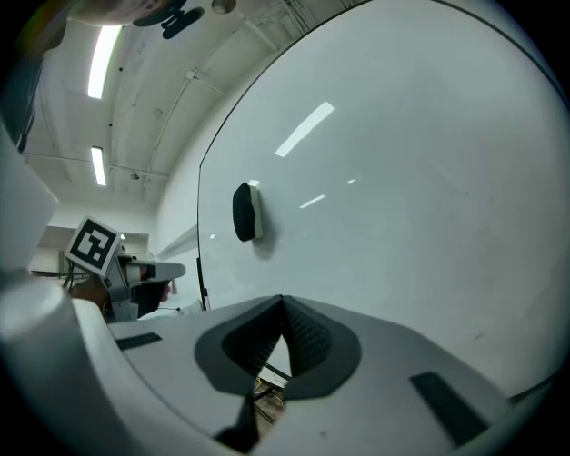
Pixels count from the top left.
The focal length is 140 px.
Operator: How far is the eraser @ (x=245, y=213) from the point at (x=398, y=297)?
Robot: 25.4 cm
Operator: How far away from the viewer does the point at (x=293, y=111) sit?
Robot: 21.4 cm
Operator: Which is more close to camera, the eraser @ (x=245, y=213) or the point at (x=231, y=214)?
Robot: the eraser @ (x=245, y=213)
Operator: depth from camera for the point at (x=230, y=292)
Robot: 36.9 cm
